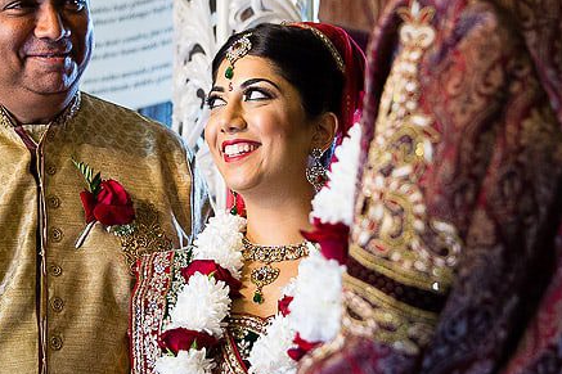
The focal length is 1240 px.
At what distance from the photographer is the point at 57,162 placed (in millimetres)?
2470

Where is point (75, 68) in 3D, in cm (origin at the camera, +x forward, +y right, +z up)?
(250, -42, 24)

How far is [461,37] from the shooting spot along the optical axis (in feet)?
4.34

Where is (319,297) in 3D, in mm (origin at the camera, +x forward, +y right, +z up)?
(1504, 46, -133)

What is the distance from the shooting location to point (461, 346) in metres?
1.30

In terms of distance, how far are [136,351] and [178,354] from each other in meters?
0.16

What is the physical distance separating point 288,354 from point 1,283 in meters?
0.66

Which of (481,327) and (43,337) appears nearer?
(481,327)

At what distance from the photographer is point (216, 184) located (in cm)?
378

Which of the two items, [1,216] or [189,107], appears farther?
[189,107]

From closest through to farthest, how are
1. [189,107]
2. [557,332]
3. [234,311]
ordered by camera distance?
[557,332]
[234,311]
[189,107]

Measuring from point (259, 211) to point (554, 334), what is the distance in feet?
3.75

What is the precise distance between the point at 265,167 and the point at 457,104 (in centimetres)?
106

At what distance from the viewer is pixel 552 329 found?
1295mm

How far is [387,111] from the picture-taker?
53.8 inches

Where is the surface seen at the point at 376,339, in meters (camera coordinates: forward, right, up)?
(1.31, 0.10, -0.16)

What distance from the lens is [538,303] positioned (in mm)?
1321

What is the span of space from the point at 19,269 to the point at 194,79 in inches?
70.6

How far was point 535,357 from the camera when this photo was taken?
1.30 meters

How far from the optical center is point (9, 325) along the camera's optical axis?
2279 mm

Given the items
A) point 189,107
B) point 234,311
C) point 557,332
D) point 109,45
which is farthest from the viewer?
point 109,45

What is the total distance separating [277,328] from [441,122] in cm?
88

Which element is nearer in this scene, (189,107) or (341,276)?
(341,276)
